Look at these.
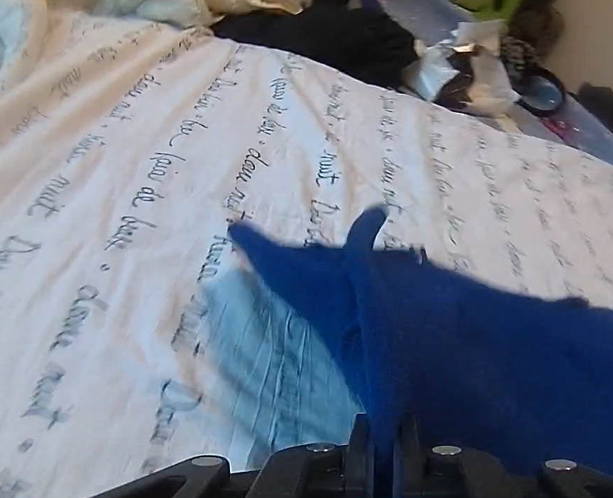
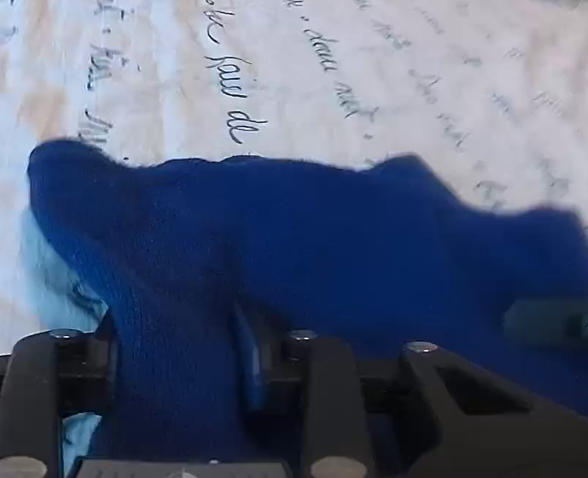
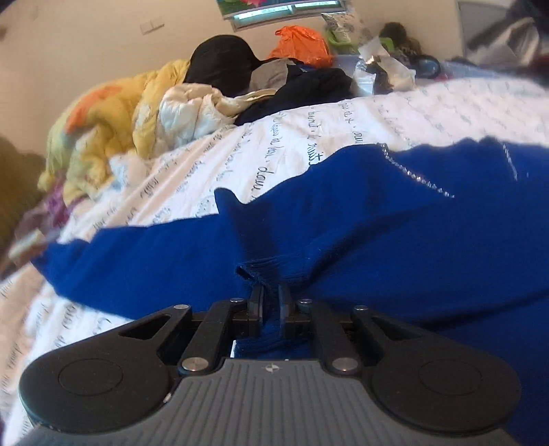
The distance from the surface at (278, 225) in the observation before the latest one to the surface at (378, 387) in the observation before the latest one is eight centimetres.
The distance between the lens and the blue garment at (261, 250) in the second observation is sixteen centimetres.
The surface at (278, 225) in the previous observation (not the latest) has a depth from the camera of seventeen centimetres.
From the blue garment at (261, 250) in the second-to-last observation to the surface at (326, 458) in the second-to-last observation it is ten centimetres.
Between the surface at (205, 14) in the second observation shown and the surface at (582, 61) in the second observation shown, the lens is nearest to the surface at (205, 14) in the second observation shown.
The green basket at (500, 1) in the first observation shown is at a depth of two hundred twenty-four centimetres.
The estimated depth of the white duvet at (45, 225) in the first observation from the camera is thirty-two centimetres.
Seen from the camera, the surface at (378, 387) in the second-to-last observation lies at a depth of ten centimetres.
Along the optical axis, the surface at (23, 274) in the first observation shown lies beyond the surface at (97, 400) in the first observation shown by four centimetres.
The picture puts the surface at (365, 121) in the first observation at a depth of fifty-eight centimetres.
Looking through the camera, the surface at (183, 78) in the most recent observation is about sixty-three centimetres away.
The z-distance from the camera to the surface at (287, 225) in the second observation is seventeen centimetres.
